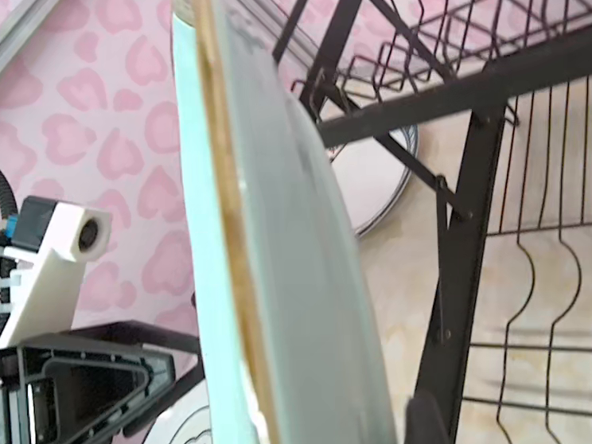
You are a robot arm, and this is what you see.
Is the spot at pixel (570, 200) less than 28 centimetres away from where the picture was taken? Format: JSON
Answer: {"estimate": false}
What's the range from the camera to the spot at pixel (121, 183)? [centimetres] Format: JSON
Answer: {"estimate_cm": 77.5}
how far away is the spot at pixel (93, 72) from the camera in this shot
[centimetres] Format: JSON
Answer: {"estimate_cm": 73.5}
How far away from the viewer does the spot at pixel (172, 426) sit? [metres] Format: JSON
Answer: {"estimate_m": 0.698}
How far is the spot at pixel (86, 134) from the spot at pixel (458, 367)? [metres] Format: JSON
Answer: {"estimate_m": 0.563}
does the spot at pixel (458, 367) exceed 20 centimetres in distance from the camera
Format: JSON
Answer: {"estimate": true}
